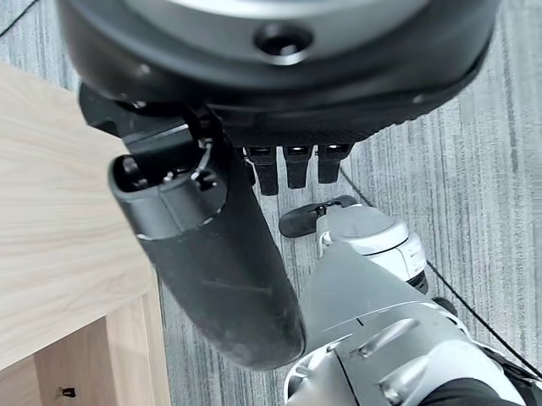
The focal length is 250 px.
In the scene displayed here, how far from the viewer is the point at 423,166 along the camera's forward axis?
55.1cm

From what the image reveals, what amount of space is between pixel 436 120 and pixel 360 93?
623mm

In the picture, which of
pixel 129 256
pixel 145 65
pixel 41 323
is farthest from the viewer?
pixel 129 256

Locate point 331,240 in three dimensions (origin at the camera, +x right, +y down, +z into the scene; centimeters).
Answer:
(8.1, 3.9, 33.7)

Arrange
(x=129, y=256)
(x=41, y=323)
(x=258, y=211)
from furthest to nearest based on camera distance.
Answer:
(x=129, y=256) > (x=41, y=323) > (x=258, y=211)

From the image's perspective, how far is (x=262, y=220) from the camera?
2.95 inches

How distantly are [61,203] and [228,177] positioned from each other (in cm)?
42.0

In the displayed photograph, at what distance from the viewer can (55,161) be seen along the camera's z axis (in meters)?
0.37

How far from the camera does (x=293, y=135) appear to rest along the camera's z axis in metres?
0.07

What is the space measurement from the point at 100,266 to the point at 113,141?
0.22 m

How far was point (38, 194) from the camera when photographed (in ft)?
1.11

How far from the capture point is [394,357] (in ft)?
0.41

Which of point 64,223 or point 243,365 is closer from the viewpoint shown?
point 243,365

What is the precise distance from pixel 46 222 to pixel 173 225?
1.308 ft

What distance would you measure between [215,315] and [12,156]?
39.8 centimetres

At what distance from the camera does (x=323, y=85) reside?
0.151 ft

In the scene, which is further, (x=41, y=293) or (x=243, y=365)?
(x=41, y=293)

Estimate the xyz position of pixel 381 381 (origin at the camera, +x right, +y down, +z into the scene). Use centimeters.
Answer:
(5.1, 7.7, 11.7)

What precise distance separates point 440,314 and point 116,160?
0.17 metres

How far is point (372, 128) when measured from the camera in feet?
0.21

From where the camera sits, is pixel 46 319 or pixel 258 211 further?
pixel 46 319

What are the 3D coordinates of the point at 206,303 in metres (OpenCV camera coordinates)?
(-0.018, 0.026, 0.072)

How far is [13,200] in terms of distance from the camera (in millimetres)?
309
